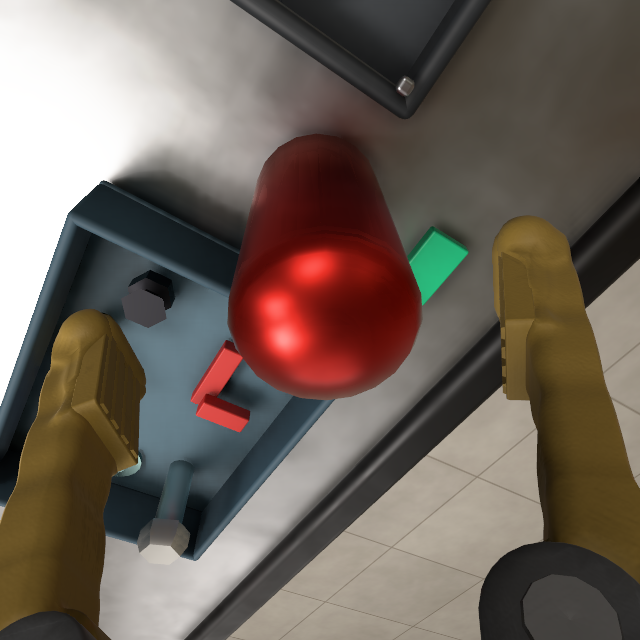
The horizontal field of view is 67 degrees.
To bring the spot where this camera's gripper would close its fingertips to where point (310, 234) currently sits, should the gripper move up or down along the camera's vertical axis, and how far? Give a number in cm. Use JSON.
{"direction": "up", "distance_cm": 1.8}

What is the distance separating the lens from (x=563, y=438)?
7.1 centimetres

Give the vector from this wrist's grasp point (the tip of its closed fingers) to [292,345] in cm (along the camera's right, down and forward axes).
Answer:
(-0.3, 1.0, -0.9)

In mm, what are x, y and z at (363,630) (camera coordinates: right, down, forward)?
(230, 1643, 2567)

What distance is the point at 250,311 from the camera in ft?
0.42

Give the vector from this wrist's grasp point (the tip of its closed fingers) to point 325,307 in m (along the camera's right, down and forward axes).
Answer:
(0.006, 0.000, -0.014)

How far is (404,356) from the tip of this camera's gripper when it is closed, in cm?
3.2

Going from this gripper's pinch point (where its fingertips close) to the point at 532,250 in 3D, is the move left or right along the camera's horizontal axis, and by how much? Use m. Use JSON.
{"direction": "right", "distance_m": 0.052}

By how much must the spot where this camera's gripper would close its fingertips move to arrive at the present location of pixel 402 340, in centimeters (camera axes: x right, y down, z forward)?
(2.7, 0.9, -0.2)

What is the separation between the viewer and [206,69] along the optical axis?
19.1 centimetres

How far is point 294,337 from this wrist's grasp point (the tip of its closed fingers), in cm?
1.3

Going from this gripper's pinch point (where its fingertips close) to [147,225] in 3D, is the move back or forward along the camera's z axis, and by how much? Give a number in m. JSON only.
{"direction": "forward", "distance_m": 0.069}

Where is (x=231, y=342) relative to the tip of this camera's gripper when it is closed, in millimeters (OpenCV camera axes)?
(-43, 16, 124)

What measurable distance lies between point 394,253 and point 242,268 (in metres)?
0.04

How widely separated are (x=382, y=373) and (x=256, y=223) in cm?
6.0

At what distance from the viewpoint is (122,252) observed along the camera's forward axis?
0.754ft

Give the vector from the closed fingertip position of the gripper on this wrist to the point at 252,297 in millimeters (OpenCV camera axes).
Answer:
(-13, -2, -10)

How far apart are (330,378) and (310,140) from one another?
0.11 metres

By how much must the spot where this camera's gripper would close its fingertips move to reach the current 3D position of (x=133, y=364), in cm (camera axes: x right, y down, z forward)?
(-4.8, 1.6, 0.1)

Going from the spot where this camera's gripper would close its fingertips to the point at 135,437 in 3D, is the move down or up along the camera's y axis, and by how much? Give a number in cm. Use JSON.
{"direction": "down", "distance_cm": 3.2}
